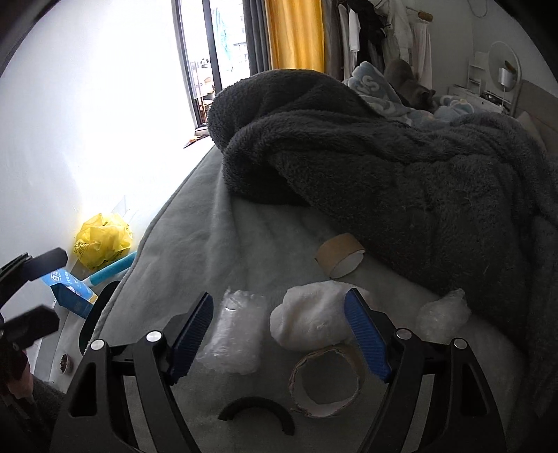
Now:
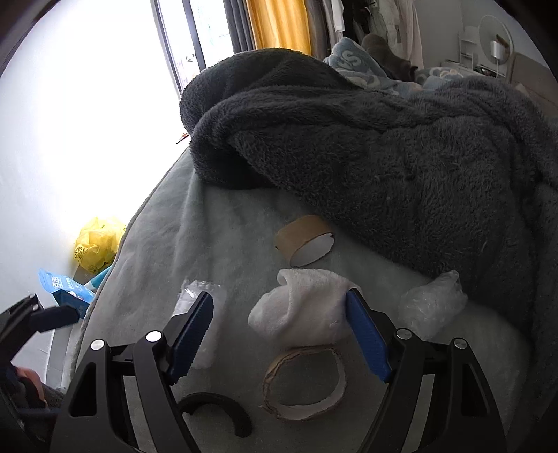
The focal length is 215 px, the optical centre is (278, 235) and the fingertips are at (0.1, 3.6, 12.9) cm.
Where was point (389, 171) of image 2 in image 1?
[413, 202]
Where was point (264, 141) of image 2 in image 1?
[307, 164]
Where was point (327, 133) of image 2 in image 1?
[363, 163]
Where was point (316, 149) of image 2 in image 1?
[353, 177]
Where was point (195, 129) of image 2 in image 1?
[233, 141]
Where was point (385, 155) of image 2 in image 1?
[409, 188]
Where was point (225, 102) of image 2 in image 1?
[268, 119]
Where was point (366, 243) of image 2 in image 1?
[389, 263]
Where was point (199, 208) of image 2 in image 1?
[230, 218]
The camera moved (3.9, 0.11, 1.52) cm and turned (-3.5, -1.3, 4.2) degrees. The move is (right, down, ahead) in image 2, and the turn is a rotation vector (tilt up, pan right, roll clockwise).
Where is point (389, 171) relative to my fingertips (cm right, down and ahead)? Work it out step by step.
In image 1: (413, 202)
Lens distortion: too large to triangulate
Depth by eye ≈ 15.7 cm
Right of the camera ≈ 9.3 cm
Down from the camera ≈ -5.3 cm
Offset = (right, down, depth) − fingertips = (9.3, -5.3, 15.7) − (0.1, 3.6, 12.9) = (9.2, -8.9, 2.8) cm
If I closed now, would that point be between the fingertips? no
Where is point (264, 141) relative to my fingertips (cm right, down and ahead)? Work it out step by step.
In image 1: (307, 164)
Lens distortion: small
Without the rotation = (307, 164) rotated by (3.5, 1.3, -4.2) degrees = (307, 147)
Shift in x = 307 − 264 = 43 px
Pixels from centre = 307 − 278 = 29 px
Depth = (focal length × move right − pixels from centre × move ahead) ÷ shift = (215 × 3.9 − 29 × 1.52) ÷ 43 = (838.5 − 44.08) ÷ 43 = 794.42 ÷ 43 = 18.5 cm
Right of the camera ≈ -1.3 cm
Down from the camera ≈ -8.6 cm
Offset = (right, down, depth) − fingertips = (-1.3, -8.6, 18.5) − (0.1, 3.6, 12.9) = (-1.4, -12.2, 5.6) cm
If I closed now, would that point be between the fingertips? no
